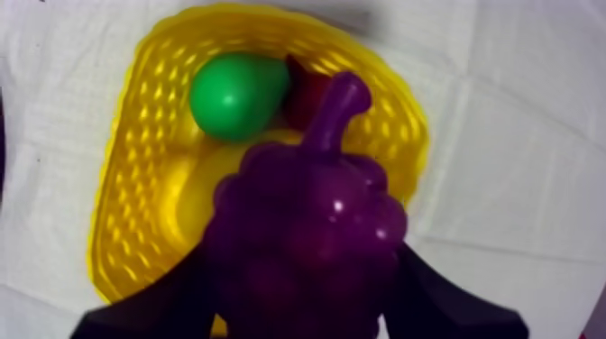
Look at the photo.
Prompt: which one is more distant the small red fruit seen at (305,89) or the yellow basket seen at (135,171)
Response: The farther one is the small red fruit.

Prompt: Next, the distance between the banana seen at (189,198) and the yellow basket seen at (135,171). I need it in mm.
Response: About 62 mm.

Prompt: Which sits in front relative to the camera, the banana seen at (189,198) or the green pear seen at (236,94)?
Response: Closer: the green pear

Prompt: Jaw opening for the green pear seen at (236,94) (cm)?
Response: Looks like 6.2 cm.

